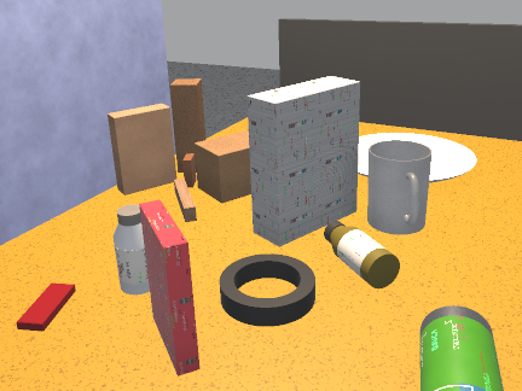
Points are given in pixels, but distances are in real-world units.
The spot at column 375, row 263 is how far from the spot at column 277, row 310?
5.0 inches.
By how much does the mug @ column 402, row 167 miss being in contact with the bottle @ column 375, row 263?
2.4 inches.
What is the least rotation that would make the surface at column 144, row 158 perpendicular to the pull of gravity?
90°.
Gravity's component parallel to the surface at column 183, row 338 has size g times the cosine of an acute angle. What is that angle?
0°.
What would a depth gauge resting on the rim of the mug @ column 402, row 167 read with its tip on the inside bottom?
4.1 inches.
